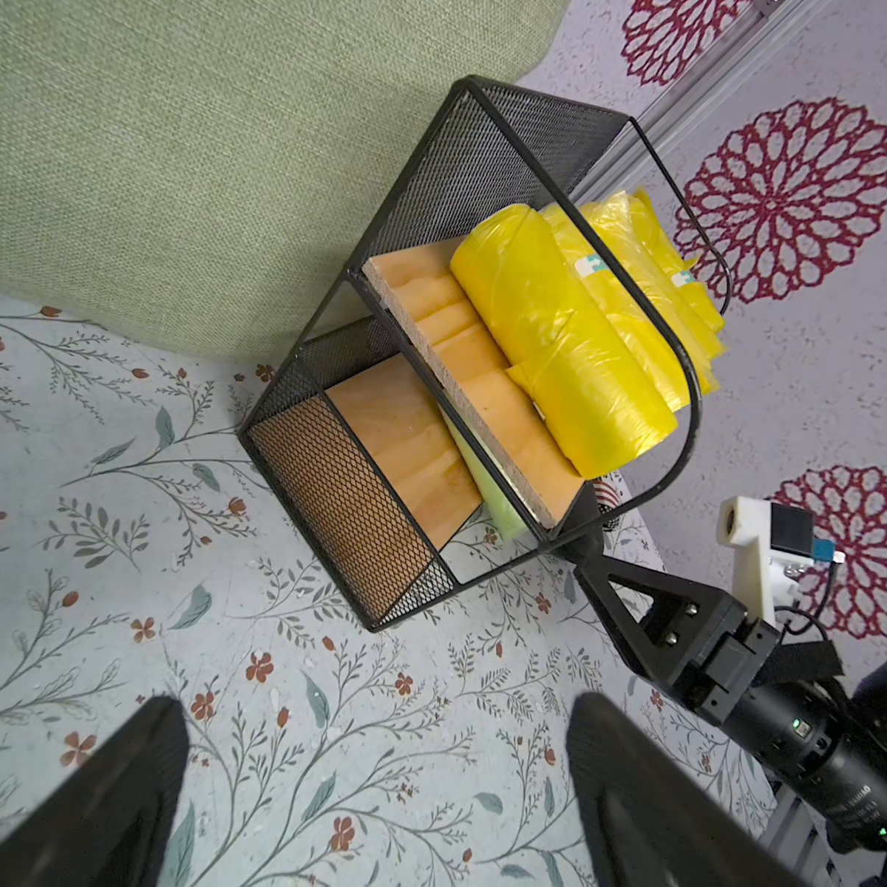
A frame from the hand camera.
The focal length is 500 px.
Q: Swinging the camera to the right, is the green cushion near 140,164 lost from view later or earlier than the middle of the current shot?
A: earlier
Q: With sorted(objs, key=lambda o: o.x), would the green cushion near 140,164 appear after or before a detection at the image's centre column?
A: before
